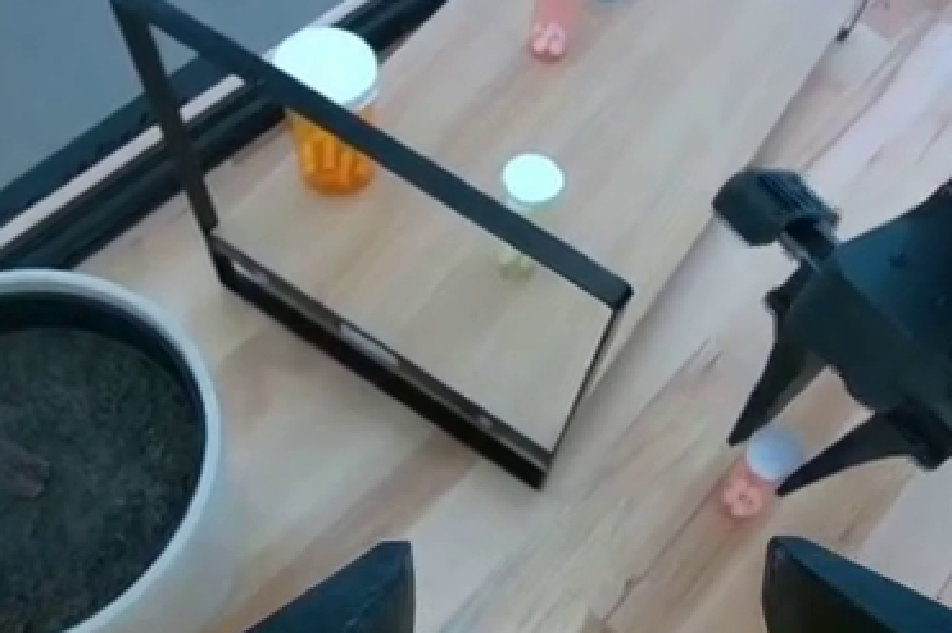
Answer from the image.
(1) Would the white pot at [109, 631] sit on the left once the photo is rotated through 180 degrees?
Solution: No
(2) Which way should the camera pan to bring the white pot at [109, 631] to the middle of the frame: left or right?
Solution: Left
